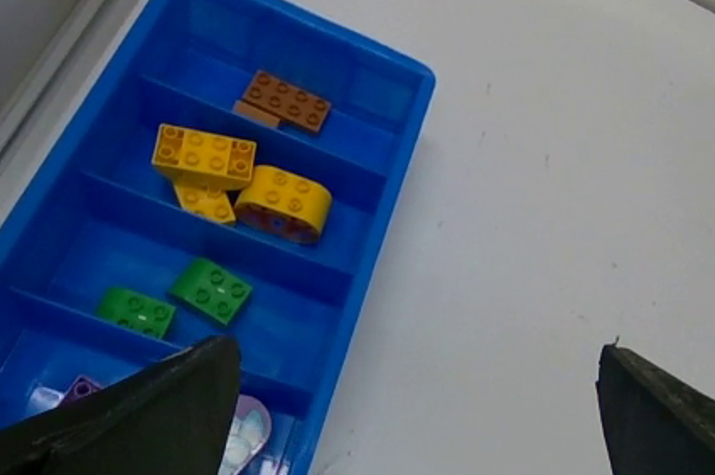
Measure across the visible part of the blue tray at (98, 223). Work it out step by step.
Physical size ≈ 19.6 cm
Edge pixels: (22, 195), (360, 305)
Size in the image = √((360 - 22)² + (305 - 195)²) = 355 px
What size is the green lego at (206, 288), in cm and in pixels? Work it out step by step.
Physical size ≈ 4.5 cm
Edge pixels: (182, 273), (240, 308)
Size in the image = √((240 - 182)² + (308 - 273)²) = 68 px
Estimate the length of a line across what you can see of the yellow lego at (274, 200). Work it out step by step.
Physical size ≈ 5.8 cm
Edge pixels: (244, 189), (325, 219)
Size in the image = √((325 - 244)² + (219 - 189)²) = 86 px
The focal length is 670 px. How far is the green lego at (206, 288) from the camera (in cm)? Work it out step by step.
Distance = focal length × physical size / size in the image = 670 × 4.5 / 68 = 44.3 cm
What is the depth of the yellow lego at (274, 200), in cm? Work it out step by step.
Distance = focal length × physical size / size in the image = 670 × 5.8 / 86 = 45.2 cm
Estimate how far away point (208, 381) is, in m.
0.131
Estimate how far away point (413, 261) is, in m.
0.522
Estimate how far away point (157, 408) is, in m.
0.109
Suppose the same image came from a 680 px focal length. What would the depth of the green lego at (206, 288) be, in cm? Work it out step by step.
Distance = focal length × physical size / size in the image = 680 × 4.5 / 68 = 45.0 cm
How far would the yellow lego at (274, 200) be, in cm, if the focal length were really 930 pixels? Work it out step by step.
Distance = focal length × physical size / size in the image = 930 × 5.8 / 86 = 62.7 cm
